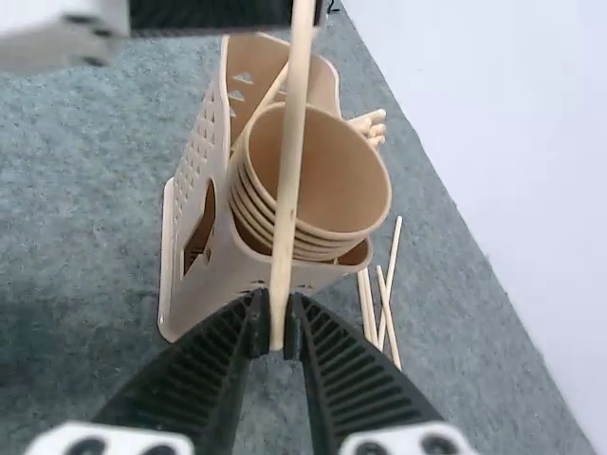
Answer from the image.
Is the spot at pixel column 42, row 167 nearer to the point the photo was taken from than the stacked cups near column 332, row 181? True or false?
false
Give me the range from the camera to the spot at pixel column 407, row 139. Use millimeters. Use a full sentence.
From the viewpoint of this photo, the spot at pixel column 407, row 139 is 623 mm away.
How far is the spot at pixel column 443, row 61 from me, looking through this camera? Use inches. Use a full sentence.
The spot at pixel column 443, row 61 sits 23.6 in from the camera.
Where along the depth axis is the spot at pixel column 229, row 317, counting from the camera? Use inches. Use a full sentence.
The spot at pixel column 229, row 317 sits 4.6 in from the camera.
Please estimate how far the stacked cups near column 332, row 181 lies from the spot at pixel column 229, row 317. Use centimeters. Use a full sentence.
The straight-line distance between the stacked cups near column 332, row 181 and the spot at pixel column 229, row 317 is 14.2 cm.
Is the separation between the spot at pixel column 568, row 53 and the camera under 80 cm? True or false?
true
